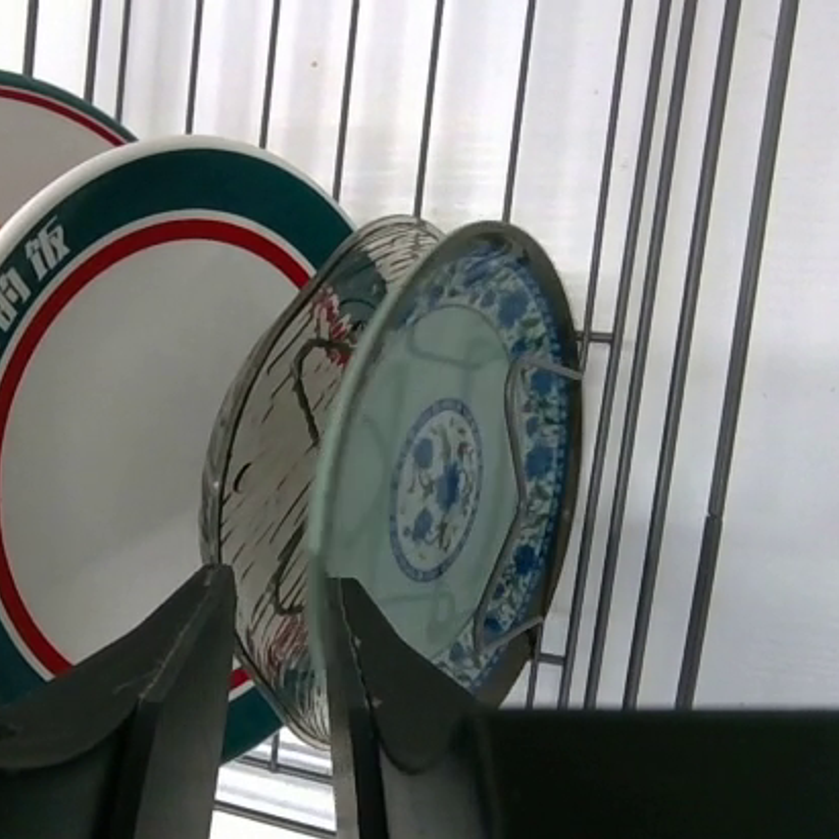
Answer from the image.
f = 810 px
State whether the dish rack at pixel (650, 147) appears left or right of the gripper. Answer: right
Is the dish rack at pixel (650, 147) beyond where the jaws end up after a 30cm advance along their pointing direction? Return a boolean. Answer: false
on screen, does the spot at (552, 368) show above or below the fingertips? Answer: above
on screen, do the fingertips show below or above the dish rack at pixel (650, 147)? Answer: below
